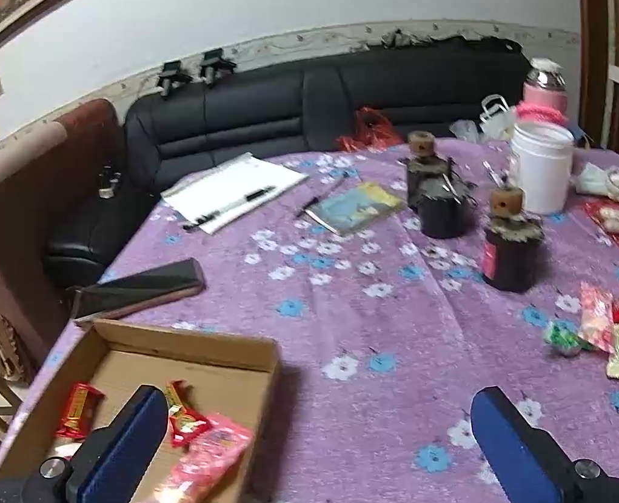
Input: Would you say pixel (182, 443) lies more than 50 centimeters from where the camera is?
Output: no
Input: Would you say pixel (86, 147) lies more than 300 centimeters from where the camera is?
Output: no
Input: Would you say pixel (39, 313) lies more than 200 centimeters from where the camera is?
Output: no
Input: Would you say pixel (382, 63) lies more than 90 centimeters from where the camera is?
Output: yes
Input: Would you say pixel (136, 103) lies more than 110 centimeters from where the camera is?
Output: yes
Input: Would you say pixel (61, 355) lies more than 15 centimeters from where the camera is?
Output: yes
